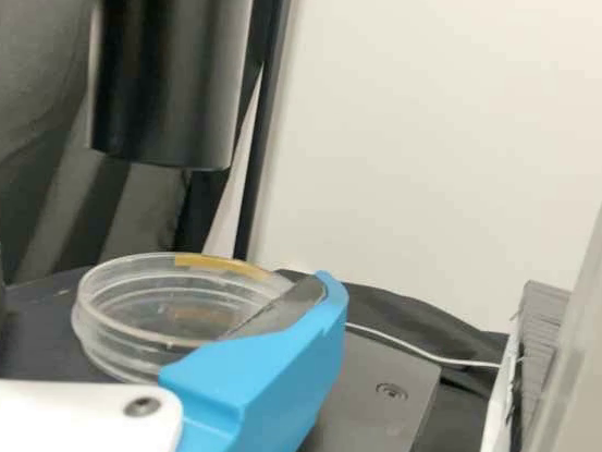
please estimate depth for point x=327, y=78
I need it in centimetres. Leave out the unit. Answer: 88.2
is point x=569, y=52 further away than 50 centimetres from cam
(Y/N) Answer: Y
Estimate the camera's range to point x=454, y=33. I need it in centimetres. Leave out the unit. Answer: 78.3
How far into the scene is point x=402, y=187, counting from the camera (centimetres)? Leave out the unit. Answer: 87.0
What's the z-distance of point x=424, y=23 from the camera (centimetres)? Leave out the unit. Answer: 79.9
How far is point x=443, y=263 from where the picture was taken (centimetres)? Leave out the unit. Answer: 86.4
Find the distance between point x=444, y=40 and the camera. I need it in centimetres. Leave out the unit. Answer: 79.2
